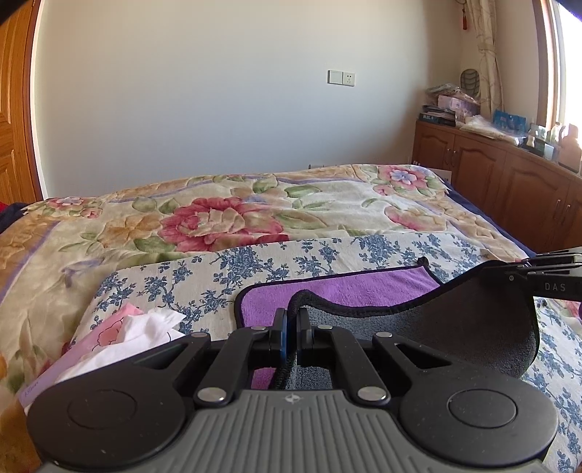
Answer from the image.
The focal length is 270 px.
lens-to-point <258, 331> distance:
0.10 m
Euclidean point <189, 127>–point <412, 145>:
1.46 m
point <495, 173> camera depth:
1.05 m
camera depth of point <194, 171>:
1.44 m
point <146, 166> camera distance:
1.34 m
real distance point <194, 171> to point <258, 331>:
1.54 m
